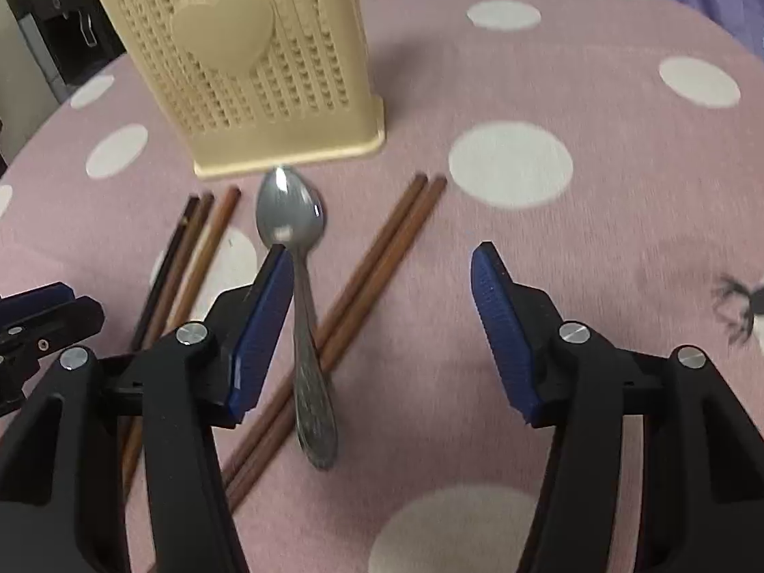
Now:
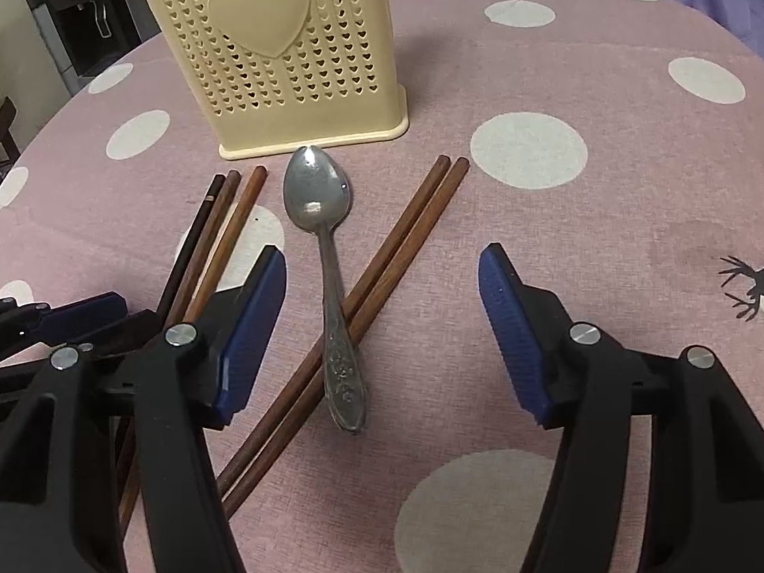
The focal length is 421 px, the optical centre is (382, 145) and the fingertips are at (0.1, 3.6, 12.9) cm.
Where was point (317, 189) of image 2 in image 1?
[289, 213]
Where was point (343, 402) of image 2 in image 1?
[314, 436]
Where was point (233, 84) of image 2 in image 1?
[203, 102]
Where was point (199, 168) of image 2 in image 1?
[175, 187]
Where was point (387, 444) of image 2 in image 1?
[360, 477]
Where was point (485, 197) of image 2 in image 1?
[464, 217]
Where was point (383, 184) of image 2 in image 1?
[358, 204]
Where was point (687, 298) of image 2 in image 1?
[677, 321]
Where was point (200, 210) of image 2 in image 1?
[174, 234]
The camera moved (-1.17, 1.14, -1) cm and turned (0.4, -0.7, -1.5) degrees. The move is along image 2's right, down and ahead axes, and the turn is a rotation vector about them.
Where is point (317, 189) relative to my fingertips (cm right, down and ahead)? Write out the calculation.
Match in image 1: (289, 213)
Lens distortion: too large to triangulate
Depth ≈ 22.2 cm
Right of the camera = (x − centre x) × depth / focal length = (317 − 382) × 22.2 / 421 = -3.4 cm
Down from the camera = (y − centre y) × depth / focal length = (189 − 145) × 22.2 / 421 = 2.3 cm
Offset = (right, down, depth) − fingertips = (-3.4, 2.3, 22.2) − (0.1, 3.6, 12.9) = (-3.5, -1.3, 9.3) cm
If I closed now, would that point be between the fingertips? no
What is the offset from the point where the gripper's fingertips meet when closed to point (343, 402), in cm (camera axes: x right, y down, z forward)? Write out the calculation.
Match in image 1: (314, 436)
Lens distortion: too large to triangulate
Depth ≈ 13.8 cm
Right of the camera ≈ -1.5 cm
Down from the camera ≈ 9.8 cm
Offset = (right, down, depth) − fingertips = (-1.5, 9.8, 13.8) − (0.1, 3.6, 12.9) = (-1.6, 6.2, 0.9) cm
If I closed now, would that point be between the fingertips? no
